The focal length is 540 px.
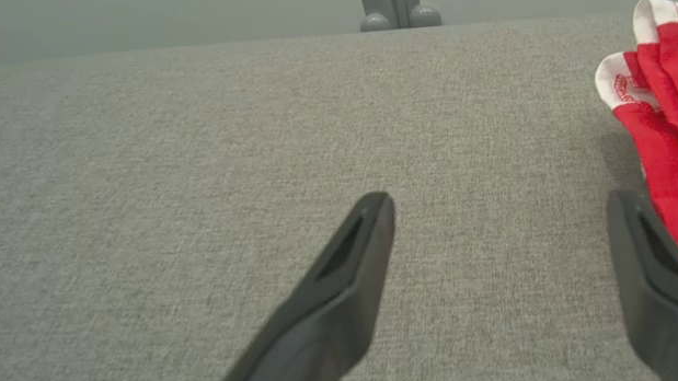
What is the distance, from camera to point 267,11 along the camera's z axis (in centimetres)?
65.6

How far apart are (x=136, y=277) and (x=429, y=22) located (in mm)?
488

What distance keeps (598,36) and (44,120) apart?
13.17 inches

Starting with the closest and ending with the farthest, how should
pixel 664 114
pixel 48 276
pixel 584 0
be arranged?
pixel 664 114 → pixel 48 276 → pixel 584 0

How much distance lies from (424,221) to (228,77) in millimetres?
176

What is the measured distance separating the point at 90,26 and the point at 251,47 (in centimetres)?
41.7

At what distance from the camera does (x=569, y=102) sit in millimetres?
263

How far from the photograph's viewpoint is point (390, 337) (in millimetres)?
192

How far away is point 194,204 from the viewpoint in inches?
10.41

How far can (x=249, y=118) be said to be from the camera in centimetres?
30.8

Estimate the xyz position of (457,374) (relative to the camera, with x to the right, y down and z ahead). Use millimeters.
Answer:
(39, 61, 177)

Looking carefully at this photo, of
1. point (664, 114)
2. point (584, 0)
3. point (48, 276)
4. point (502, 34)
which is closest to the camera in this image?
point (664, 114)

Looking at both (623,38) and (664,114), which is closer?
(664,114)

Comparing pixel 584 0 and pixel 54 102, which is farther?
pixel 584 0

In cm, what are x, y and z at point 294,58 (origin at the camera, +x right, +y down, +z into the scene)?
(-2.7, -8.2, 34.8)

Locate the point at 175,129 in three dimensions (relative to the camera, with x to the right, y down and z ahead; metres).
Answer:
(-0.084, -0.033, 0.314)

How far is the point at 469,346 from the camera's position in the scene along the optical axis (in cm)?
18.2

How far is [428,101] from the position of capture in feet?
0.939

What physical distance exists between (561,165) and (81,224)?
216 millimetres

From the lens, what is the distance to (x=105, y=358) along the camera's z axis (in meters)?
0.216

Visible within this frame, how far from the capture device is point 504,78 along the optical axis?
0.953 ft

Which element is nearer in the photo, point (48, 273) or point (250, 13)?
point (48, 273)

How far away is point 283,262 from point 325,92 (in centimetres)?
12.0
